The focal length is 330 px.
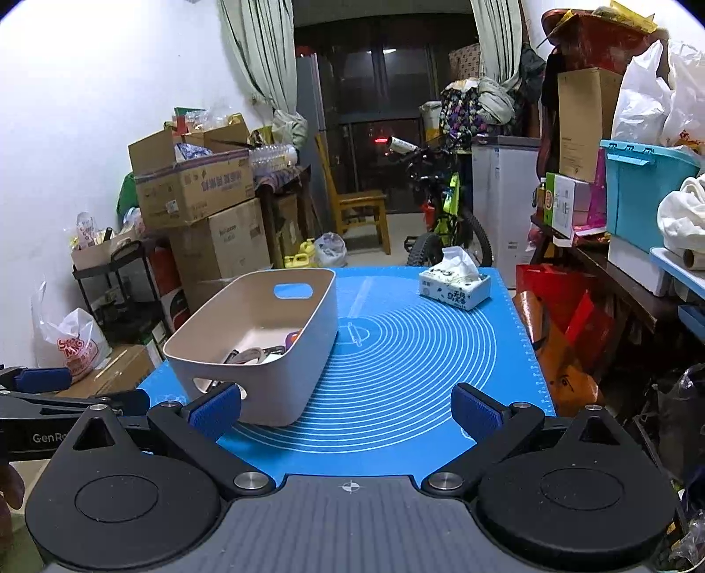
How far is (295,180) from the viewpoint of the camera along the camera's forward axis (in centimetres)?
190.2

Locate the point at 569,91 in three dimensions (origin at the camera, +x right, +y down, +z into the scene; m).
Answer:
(0.804, -0.809, 0.809)

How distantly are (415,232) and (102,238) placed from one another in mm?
2432

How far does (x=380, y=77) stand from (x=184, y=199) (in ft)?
9.114

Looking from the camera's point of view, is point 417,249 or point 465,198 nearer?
point 417,249

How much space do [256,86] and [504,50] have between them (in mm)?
1687

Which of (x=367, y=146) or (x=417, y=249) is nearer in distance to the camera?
(x=417, y=249)

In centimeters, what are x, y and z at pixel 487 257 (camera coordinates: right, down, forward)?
(72.7, -28.6, 164.3)

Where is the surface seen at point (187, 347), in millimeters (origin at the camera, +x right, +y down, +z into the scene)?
(-253, 57, 463)

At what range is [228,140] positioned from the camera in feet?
4.299

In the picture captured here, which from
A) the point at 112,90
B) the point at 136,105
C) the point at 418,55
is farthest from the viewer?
the point at 418,55

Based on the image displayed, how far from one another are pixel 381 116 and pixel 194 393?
3.326 metres

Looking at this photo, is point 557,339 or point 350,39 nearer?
point 557,339

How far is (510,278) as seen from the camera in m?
1.658

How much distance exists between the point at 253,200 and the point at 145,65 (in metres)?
1.285

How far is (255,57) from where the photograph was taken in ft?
5.538

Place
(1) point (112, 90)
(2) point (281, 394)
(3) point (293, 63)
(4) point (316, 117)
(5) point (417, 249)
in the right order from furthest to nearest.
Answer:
(4) point (316, 117) > (3) point (293, 63) > (1) point (112, 90) > (5) point (417, 249) > (2) point (281, 394)

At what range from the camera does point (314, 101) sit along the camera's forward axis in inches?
86.46

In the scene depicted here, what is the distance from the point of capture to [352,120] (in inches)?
116.56

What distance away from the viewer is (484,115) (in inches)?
67.45

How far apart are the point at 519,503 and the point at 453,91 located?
8.240 feet

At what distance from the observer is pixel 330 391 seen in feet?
1.580

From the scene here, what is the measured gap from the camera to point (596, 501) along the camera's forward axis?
41 mm
